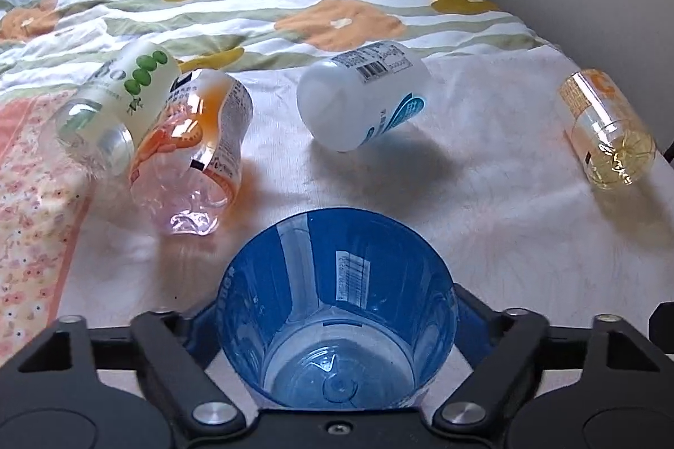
Viewing this photo on a small screen that starts at the top and scrolls down, which of the barcode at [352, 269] or the bottle at [355, 96] comes into view first? Return JSON.
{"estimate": "the bottle"}
Lowering the maximum range of a depth filter until one of the barcode or the bottle at [355, 96] is dropped, which goes first? Return JSON.
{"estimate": "the bottle"}
Subtracting the camera distance of the barcode from that of the bottle at [355, 96], is the result negative or positive? Return JSON.
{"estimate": "positive"}
